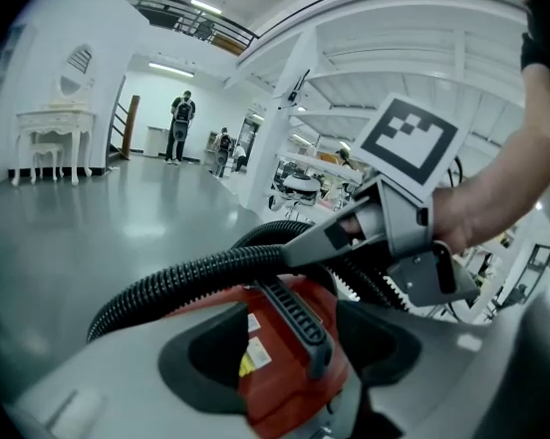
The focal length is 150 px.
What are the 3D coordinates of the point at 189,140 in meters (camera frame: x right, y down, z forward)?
(-2.499, -2.283, 3.884)

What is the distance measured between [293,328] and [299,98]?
182.2cm

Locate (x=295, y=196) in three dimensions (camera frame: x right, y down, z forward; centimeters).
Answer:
(17.4, -19.9, 127.6)

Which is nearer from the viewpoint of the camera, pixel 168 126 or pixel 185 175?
pixel 185 175

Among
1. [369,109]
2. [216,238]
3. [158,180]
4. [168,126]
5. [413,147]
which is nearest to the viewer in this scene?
[413,147]

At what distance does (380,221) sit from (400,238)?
0.075 feet

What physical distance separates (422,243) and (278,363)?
0.173 meters

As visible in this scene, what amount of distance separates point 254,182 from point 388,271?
158.3 centimetres

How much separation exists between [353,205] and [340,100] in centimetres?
196.1

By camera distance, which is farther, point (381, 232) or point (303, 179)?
point (303, 179)

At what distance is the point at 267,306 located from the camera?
17.5cm

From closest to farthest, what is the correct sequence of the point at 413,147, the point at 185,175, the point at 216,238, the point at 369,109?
1. the point at 413,147
2. the point at 216,238
3. the point at 369,109
4. the point at 185,175

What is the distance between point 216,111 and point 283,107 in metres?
3.796

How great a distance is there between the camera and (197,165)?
3774 mm

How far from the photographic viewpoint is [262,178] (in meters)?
1.602

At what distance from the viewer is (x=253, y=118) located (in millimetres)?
5200

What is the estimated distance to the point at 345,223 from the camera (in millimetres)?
124

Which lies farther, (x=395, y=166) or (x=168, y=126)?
(x=168, y=126)

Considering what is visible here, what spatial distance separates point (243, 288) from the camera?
19.2 cm

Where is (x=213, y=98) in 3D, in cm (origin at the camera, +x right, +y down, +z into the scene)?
(-185.6, -354.1, 364.5)

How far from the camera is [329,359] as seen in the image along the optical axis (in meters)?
0.103

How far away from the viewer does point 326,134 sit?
1641 millimetres

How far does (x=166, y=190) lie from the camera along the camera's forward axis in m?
1.598
